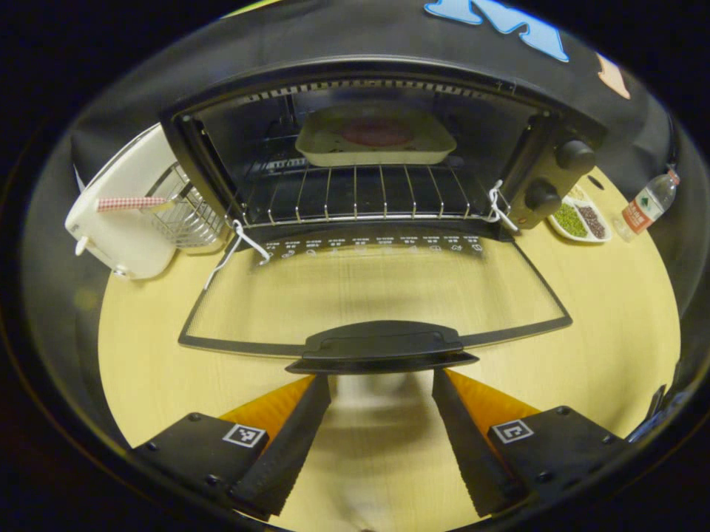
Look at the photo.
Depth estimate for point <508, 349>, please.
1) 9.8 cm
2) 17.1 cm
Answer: 2)
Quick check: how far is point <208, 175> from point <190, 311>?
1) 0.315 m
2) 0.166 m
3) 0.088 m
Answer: 2)
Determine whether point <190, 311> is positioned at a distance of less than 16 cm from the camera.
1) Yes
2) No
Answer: 2)
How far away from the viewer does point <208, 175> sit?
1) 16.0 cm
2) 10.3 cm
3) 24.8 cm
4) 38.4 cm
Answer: 1)
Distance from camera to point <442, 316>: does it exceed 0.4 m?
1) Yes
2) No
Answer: 2)
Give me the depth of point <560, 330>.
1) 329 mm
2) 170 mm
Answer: 2)
